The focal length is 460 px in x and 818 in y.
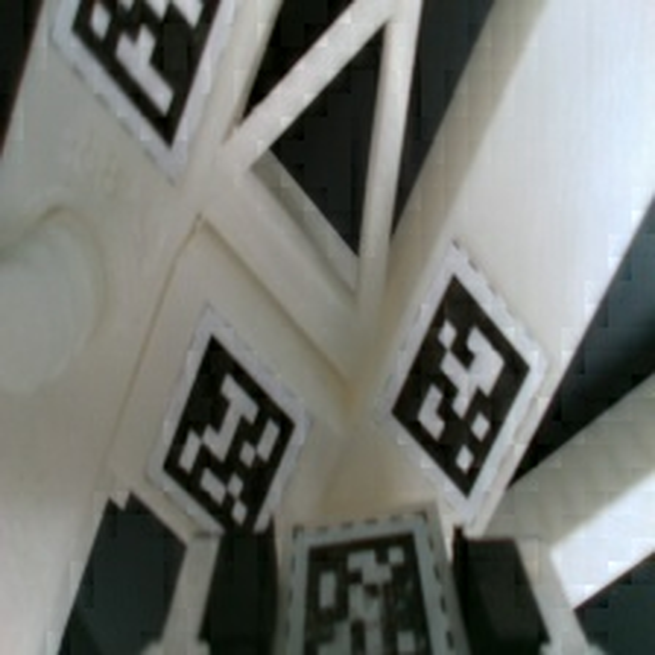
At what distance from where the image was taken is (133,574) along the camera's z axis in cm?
21.1
